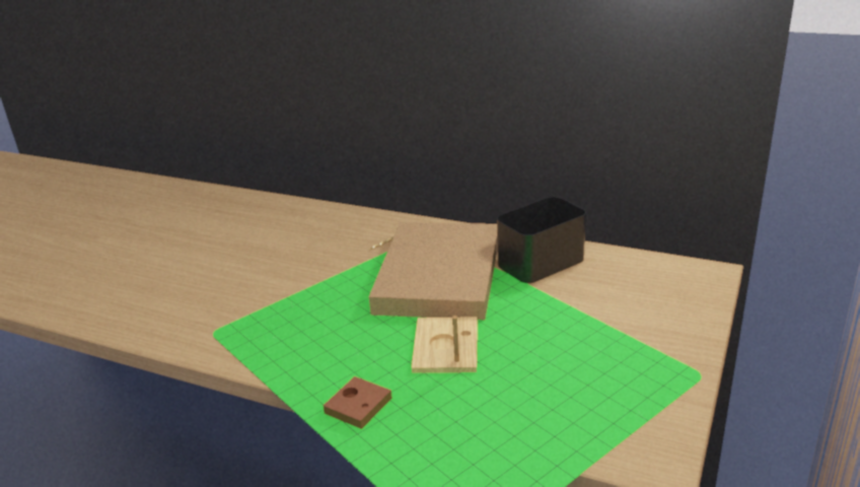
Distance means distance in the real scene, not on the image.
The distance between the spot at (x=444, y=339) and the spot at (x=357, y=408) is 187 millimetres.
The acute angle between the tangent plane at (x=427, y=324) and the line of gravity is 90°.
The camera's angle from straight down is 61°.
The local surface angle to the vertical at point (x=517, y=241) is 0°.
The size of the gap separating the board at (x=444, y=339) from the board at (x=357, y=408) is 54 millimetres.
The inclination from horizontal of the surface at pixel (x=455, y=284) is 0°.
